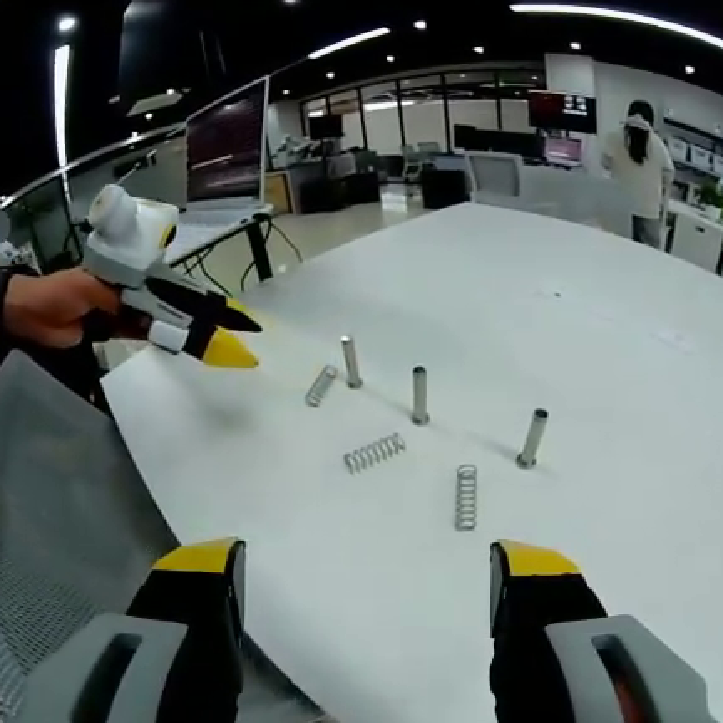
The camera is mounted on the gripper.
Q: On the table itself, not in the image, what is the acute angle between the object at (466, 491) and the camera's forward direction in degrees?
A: 15
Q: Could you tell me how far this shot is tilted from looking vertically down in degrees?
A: 55
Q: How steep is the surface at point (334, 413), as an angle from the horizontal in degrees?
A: 0
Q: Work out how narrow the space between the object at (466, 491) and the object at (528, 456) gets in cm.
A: 3.8
